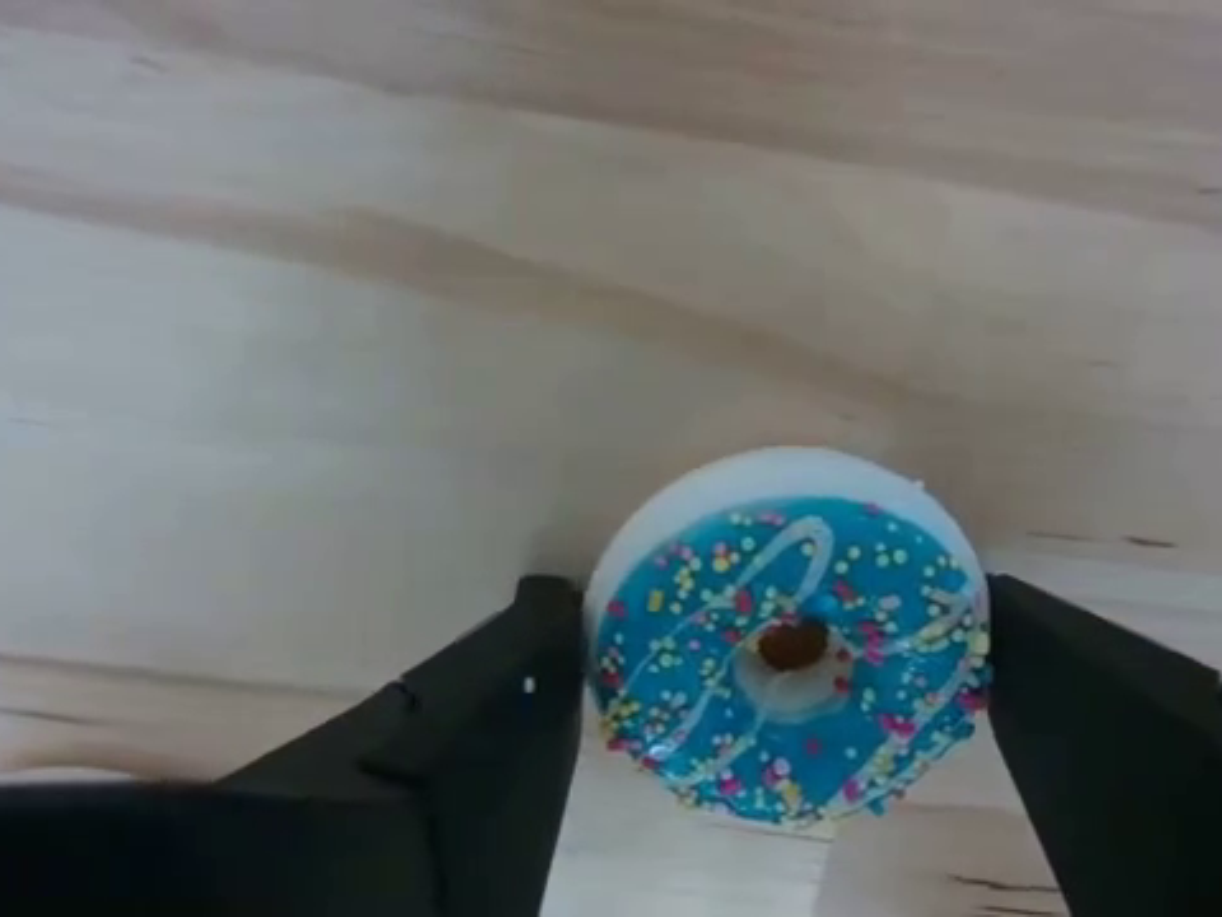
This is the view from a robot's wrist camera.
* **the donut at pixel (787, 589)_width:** 4.6 cm.
